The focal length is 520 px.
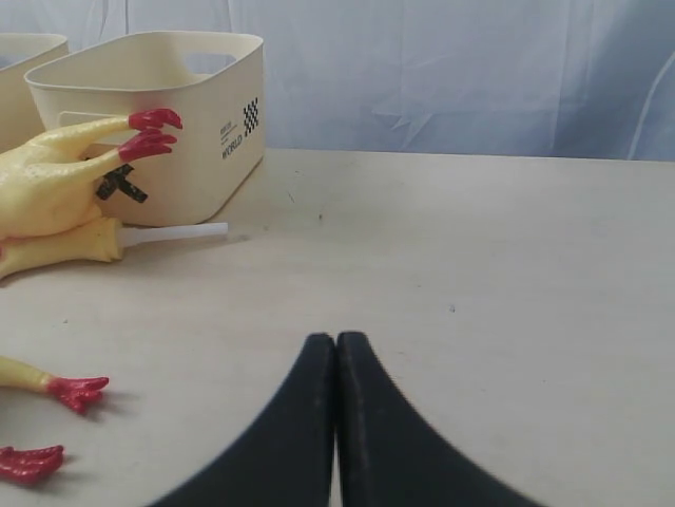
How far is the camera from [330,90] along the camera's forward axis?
2.512 ft

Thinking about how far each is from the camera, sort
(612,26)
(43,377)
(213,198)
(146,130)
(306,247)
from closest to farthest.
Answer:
(43,377), (146,130), (306,247), (213,198), (612,26)

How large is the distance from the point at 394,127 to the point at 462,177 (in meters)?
0.204

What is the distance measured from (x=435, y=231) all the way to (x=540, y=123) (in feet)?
1.132

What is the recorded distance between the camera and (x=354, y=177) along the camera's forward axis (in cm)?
61.5

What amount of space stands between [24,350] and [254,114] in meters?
0.341

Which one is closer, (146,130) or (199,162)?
(146,130)

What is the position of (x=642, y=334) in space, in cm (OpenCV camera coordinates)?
(22.5, 7.6, 38.4)

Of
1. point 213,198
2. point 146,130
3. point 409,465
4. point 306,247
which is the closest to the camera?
point 409,465

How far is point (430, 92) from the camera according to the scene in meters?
0.746

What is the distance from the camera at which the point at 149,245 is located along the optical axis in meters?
0.494

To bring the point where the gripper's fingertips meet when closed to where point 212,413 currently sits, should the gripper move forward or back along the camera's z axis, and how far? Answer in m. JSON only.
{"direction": "forward", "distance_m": 0.209}

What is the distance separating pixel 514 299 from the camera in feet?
1.379

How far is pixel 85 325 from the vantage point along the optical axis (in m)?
0.400

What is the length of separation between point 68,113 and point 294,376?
1.469 ft

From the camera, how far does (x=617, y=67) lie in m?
0.695

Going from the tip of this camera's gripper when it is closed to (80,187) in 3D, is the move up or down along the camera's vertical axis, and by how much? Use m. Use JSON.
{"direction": "up", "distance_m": 0.067}

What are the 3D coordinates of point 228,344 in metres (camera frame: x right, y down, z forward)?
(-0.079, 0.083, 0.381)

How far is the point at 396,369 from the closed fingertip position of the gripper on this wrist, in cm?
24.9

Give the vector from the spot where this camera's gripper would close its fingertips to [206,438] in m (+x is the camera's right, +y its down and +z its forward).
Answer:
(-0.077, 0.092, 0.193)

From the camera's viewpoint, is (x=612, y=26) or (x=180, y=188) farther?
(x=612, y=26)

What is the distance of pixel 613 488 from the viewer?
28.4cm

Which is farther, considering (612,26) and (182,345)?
(612,26)

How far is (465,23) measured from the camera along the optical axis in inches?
27.29

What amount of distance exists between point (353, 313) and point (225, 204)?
0.737 feet

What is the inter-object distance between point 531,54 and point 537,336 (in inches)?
18.15

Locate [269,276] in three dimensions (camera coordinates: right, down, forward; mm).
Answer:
(-58, 39, 452)
